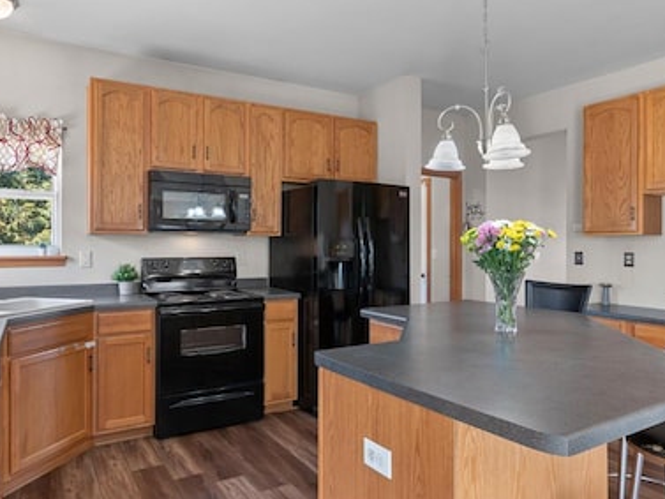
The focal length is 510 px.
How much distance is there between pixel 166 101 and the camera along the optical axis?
3.50 metres

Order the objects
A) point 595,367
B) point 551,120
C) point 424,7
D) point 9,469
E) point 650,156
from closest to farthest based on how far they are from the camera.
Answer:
point 595,367 → point 9,469 → point 424,7 → point 650,156 → point 551,120

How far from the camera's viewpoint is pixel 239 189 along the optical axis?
3.77 m

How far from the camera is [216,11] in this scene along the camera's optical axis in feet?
9.80

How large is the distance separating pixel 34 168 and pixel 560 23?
11.6 feet

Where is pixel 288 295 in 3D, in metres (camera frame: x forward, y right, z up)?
(3.81, -0.34, -0.34)

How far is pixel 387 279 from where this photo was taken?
4.01 meters

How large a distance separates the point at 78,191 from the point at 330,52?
6.70 ft

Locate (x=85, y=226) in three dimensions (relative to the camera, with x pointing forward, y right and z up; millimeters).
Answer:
(3529, -1749, 164)

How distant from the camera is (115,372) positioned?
10.3 feet

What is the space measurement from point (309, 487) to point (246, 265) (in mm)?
1964

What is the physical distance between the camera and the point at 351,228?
383 centimetres

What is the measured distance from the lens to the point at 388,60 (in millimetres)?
3826

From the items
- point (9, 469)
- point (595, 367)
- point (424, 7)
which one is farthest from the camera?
point (424, 7)

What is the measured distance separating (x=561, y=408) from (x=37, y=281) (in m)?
3.32

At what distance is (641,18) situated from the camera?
10.4 feet

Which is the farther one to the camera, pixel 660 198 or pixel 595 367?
pixel 660 198

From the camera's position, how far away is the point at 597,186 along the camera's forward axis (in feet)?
12.9

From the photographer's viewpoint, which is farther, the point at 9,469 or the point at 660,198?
the point at 660,198

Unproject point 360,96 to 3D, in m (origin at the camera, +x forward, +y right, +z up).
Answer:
(4.75, 0.25, 1.43)

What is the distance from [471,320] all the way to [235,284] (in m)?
2.19

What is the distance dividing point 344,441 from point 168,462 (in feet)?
5.72

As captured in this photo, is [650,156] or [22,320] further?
[650,156]
